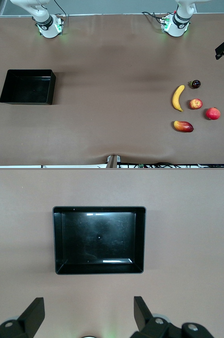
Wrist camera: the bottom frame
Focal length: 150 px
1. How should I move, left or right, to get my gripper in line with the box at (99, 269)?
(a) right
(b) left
a
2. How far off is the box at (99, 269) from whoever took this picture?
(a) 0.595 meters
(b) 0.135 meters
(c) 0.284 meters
a
